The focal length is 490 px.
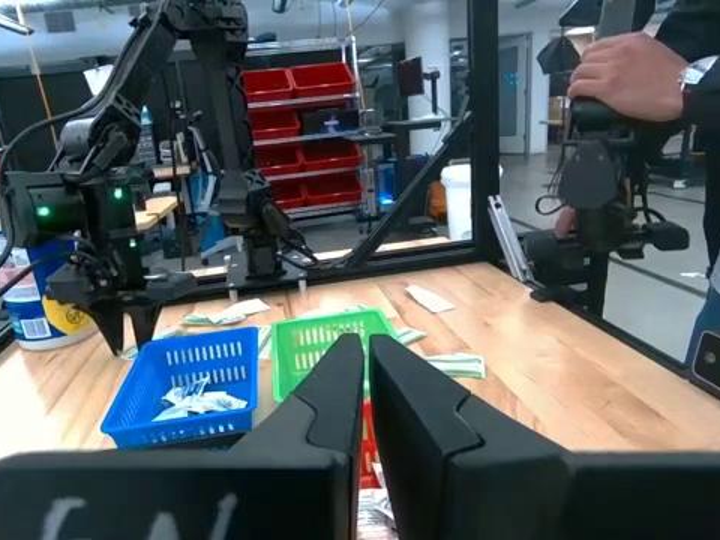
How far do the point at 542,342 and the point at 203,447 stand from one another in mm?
363

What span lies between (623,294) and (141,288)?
260.7cm

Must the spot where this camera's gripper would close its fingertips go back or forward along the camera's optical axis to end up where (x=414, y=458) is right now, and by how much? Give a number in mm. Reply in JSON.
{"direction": "back", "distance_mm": 37}

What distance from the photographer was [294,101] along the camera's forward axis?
2923 millimetres

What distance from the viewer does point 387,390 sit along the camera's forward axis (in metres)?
0.087

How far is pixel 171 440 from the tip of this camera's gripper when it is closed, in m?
0.274

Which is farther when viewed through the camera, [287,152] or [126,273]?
[287,152]

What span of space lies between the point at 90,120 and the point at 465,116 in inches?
20.29

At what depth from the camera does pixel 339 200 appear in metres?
3.309

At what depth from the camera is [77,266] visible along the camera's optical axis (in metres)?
0.469

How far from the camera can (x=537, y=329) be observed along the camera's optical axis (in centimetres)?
55.5

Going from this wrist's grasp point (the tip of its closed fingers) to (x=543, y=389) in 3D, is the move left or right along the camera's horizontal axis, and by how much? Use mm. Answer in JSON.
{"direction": "right", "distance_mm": 160}

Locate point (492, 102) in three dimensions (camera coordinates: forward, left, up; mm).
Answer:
(734, -194, 247)

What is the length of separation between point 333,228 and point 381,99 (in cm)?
108.1

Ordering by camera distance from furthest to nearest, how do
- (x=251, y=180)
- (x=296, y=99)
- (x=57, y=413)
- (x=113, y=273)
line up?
(x=296, y=99) → (x=251, y=180) → (x=113, y=273) → (x=57, y=413)

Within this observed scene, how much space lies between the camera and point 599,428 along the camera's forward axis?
1.264 ft

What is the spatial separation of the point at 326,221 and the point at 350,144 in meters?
0.553

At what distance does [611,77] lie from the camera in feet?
1.451

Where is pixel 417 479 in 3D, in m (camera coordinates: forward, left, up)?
(0.072, -0.008, -0.031)

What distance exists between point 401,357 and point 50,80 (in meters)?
3.925

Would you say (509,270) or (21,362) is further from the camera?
(509,270)

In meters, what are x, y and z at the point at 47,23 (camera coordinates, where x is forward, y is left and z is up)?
(3.296, 2.237, 1.767)

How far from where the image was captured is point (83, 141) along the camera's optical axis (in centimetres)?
47.4

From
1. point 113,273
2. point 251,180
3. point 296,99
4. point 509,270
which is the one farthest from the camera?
point 296,99

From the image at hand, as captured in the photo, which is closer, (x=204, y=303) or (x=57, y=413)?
(x=57, y=413)

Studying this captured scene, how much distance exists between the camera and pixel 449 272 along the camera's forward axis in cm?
76.0

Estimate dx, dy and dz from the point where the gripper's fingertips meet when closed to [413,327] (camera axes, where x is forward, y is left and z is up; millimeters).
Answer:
(468, -59, -48)
